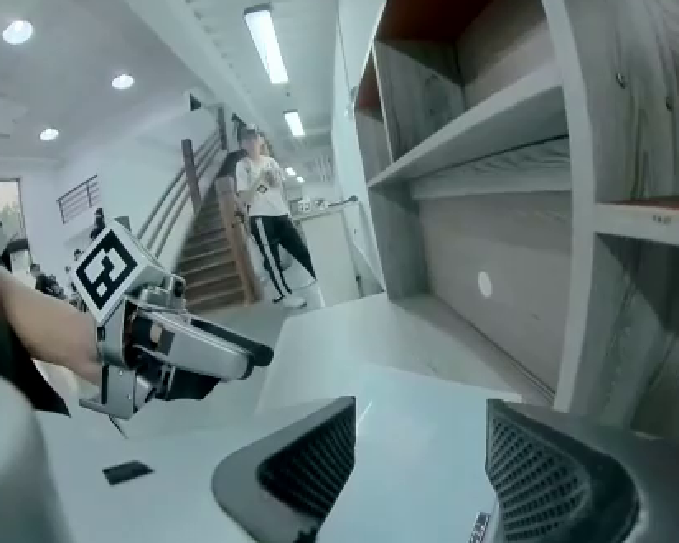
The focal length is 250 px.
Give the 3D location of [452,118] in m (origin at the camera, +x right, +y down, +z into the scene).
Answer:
(0.165, -0.249, 0.333)

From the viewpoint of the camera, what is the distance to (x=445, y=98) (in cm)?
32.6

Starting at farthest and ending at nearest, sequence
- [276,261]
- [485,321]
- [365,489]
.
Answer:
[276,261], [485,321], [365,489]

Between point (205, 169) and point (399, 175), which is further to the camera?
point (205, 169)

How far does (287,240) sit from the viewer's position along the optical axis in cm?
219.8

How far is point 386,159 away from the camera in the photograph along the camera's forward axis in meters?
0.639

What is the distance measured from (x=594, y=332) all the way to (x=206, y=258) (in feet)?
12.366

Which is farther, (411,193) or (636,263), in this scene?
(411,193)

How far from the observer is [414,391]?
11.30 inches

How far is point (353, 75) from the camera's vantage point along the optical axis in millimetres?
1285

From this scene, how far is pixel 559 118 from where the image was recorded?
0.352 feet

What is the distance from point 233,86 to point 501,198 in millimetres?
3483

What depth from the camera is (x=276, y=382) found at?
1.627 ft

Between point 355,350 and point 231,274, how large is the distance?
2835mm

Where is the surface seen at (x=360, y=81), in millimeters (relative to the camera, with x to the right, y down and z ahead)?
(21, -394, 456)

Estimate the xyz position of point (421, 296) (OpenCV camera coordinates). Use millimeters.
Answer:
(237, 74, 703)

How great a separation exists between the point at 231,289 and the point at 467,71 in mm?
3016

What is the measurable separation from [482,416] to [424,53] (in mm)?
520

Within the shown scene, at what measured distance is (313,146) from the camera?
4.309m

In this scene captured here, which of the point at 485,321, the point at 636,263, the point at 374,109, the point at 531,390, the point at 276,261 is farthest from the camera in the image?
the point at 276,261

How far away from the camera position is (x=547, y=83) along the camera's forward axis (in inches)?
2.75

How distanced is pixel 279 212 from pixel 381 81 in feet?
6.042

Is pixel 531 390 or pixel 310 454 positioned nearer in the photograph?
pixel 310 454
